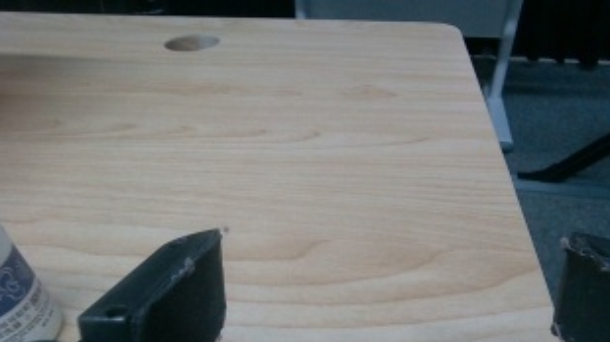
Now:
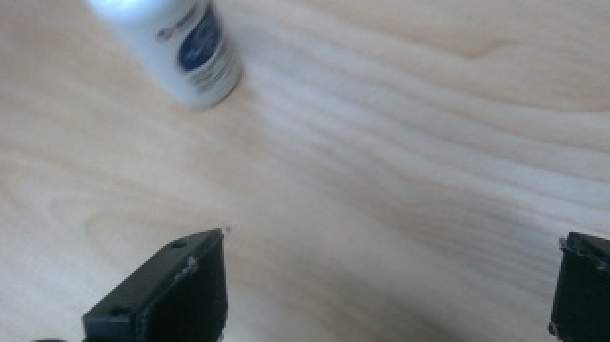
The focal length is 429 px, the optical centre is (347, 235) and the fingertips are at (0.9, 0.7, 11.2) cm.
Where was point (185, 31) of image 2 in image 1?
out of view
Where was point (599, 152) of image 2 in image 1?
[427, 297]
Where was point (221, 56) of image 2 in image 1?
[30, 305]
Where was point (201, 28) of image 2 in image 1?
[0, 275]
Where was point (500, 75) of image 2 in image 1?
[322, 265]
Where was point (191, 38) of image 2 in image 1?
out of view
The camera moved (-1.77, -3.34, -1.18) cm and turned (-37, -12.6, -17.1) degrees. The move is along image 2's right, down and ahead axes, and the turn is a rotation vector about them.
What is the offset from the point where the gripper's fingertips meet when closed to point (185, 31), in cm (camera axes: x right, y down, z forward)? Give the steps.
Match in image 1: out of view, so can't triangulate
Estimated depth: about 12.4 cm
Right of the camera = (x - centre x) * depth / focal length = (185 - 347) * 12.4 / 429 = -4.7 cm
Down from the camera = (y - centre y) * depth / focal length = (31 - 235) * 12.4 / 429 = -5.9 cm
Offset = (right, down, depth) - fingertips = (-4.7, -5.9, 12.4) - (0.9, 0.7, 11.2) = (-5.6, -6.6, 1.2) cm
If I closed now, would that point be between the fingertips? no
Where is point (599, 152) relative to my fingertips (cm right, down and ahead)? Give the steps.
Match in image 1: (427, 297)
Lens distortion: small
Without the rotation = (427, 297) rotated by (37, 12.6, 17.1) degrees = (568, 41)
Parallax in y = 41 - 152 = -111 px
Pixels from centre = 41 - 235 = -194 px
Depth = (focal length * move down - pixels from centre * move ahead) / parallax = (429 * (-3.34) - (-194) * (-1.18)) / (-111) = (-1432.86 - 228.92) / (-111) = -1661.78 / (-111) = 15.0 cm
Right of the camera = (x - centre x) * depth / focal length = (599 - 347) * 15.0 / 429 = 8.8 cm
Down from the camera = (y - centre y) * depth / focal length = (152 - 235) * 15.0 / 429 = -2.9 cm
Offset = (right, down, depth) - fingertips = (8.8, -2.9, 15.0) - (0.9, 0.7, 11.2) = (7.9, -3.6, 3.8) cm
If I closed now, would that point be between the fingertips? no
